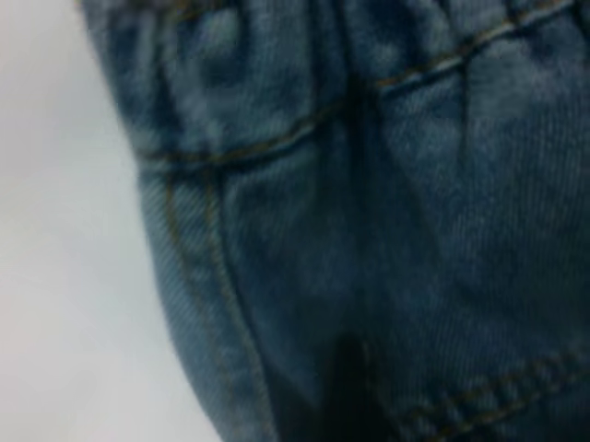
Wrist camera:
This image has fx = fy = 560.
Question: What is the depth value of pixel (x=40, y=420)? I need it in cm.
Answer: I'd estimate 18.8 cm.

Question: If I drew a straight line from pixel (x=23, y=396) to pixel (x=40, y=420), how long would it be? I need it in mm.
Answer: I'd say 10 mm.

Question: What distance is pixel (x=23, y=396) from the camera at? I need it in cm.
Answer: 18.6 cm or so.

